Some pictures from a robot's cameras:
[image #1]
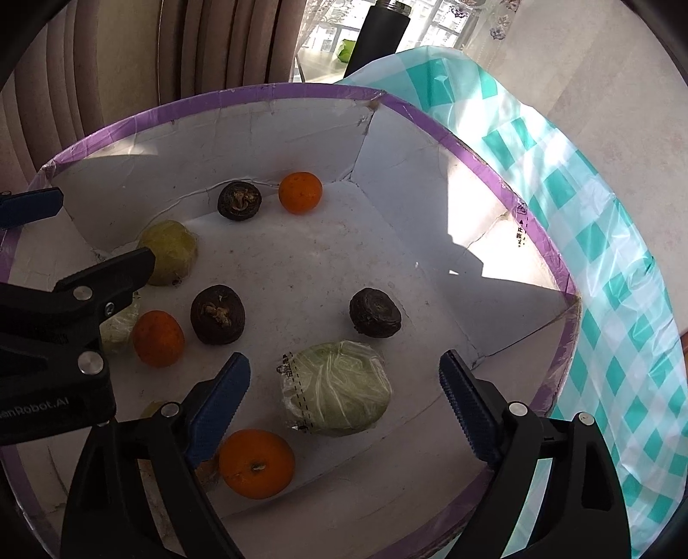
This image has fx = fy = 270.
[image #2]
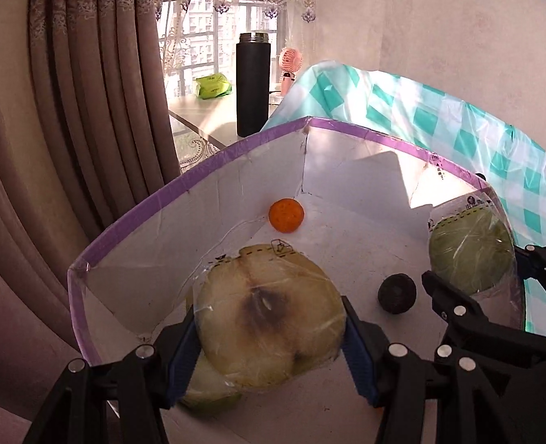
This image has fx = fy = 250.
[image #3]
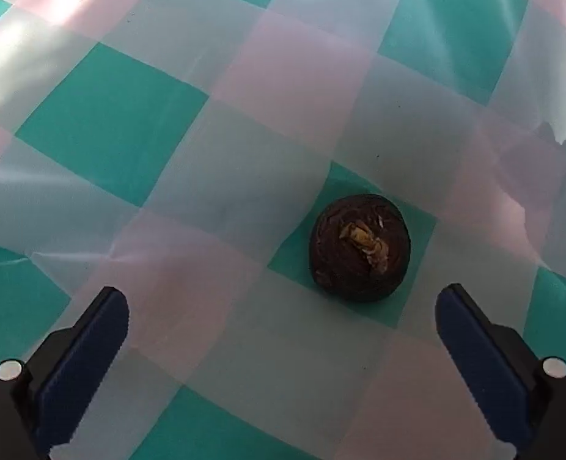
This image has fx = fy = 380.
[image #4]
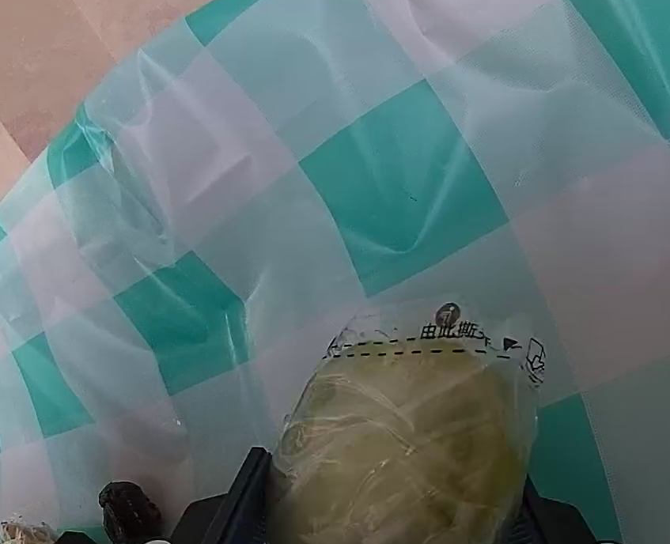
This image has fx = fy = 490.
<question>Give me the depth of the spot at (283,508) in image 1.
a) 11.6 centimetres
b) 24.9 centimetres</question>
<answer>a</answer>
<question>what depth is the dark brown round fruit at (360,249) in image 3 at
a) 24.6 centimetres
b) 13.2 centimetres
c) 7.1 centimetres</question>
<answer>b</answer>
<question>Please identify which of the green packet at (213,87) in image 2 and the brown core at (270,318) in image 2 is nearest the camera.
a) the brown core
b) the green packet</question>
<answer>a</answer>
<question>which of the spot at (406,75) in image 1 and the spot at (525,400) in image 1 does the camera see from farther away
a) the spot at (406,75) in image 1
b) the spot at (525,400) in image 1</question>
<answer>a</answer>
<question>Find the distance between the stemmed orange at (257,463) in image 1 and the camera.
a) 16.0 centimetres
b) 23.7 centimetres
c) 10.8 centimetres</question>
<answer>c</answer>
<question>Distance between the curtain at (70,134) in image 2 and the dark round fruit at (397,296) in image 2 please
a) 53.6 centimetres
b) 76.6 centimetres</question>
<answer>b</answer>
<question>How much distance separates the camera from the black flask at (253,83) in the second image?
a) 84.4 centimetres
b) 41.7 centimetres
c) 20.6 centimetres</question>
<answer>b</answer>
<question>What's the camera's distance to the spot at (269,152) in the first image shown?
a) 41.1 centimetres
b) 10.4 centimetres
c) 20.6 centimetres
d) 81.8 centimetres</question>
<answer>c</answer>
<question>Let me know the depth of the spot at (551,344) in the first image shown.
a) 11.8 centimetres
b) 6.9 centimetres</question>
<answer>a</answer>
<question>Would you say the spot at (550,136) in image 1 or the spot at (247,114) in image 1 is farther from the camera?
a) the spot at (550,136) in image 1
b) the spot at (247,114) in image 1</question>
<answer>a</answer>
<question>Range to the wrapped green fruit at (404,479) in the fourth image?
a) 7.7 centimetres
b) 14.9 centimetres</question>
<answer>a</answer>
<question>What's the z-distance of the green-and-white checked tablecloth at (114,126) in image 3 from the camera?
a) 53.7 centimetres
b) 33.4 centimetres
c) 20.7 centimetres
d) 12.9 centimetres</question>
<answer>d</answer>
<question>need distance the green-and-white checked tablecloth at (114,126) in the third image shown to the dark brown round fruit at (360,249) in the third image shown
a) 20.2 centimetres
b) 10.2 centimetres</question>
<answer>b</answer>
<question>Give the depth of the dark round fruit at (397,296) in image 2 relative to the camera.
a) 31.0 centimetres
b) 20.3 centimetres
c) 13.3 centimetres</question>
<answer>b</answer>
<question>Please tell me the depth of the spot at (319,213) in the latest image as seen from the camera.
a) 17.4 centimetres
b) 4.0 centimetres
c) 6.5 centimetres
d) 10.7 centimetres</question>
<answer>a</answer>
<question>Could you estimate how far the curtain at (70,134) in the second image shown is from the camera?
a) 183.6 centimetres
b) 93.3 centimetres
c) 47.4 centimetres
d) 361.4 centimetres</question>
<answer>c</answer>
